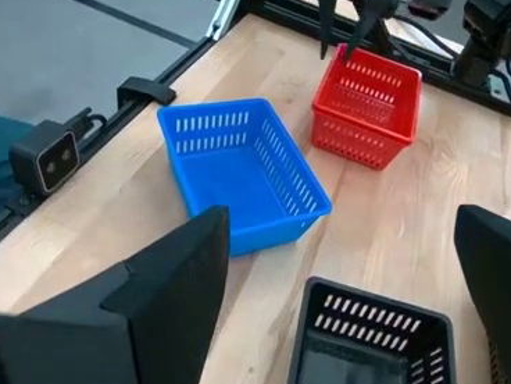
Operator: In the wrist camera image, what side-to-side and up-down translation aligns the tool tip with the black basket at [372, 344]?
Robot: Right 1.8 inches, then down 8.3 inches
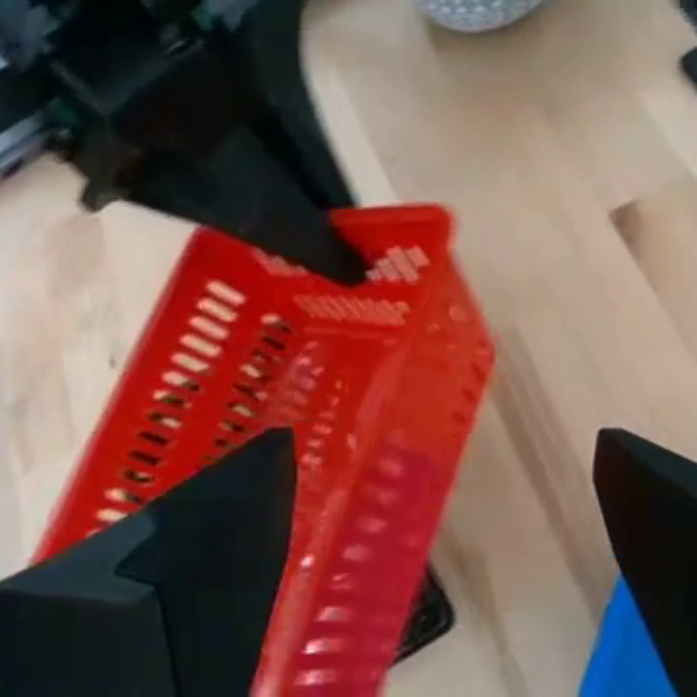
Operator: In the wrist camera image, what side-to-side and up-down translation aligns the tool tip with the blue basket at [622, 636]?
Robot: Right 2.7 inches, then down 4.2 inches
